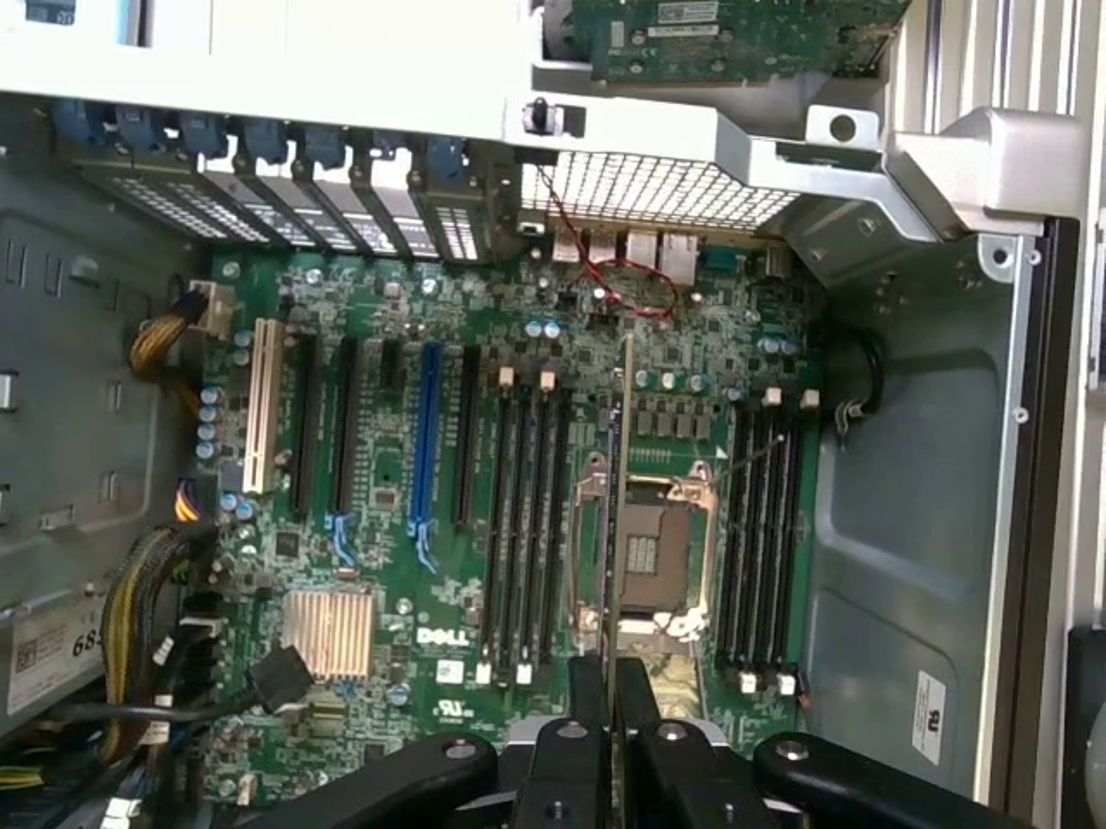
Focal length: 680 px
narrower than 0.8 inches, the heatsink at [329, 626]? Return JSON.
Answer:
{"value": false}
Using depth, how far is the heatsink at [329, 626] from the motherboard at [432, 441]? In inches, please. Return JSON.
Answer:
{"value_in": 4.2}
